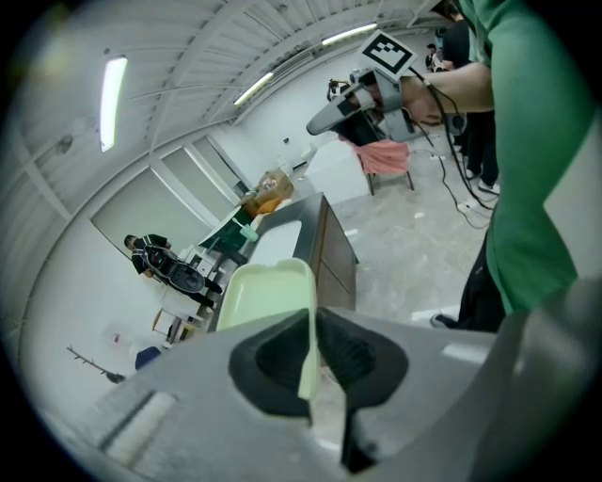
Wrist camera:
Q: How far away from the viewer does the spot at column 184, row 232 sit? Answer in a sentence.
A: From the lens, the spot at column 184, row 232 is about 239.1 cm away.
Q: Guess how far the spot at column 432, row 213 is from the lens. Answer in a sentence.
A: The camera depth at the spot at column 432, row 213 is 109.7 cm.
Q: From this vantage point, how far off is the spot at column 389, row 289? Answer in a sentence.
A: From the viewpoint of this photo, the spot at column 389, row 289 is 94.0 cm away.
Q: How long would a straight line from the spot at column 435, row 218 to the spot at column 432, row 213 be? Reply in plain English.
A: Straight-line distance, the spot at column 435, row 218 to the spot at column 432, row 213: 8.0 cm.
Q: What is the range offset of the spot at column 245, row 170 behind the spot at column 435, row 218? Answer in a sentence.
A: The additional distance from the camera to the spot at column 245, row 170, beyond the spot at column 435, row 218, is 288.9 cm.
Q: How far is the spot at column 419, row 258 from me, looking through this camera? Answer in a sentence.
A: The spot at column 419, row 258 lies at roughly 94.5 cm from the camera.
Q: Would you say the spot at column 417, row 232 lies more than 200 cm from where the camera is? Yes or no?
A: no
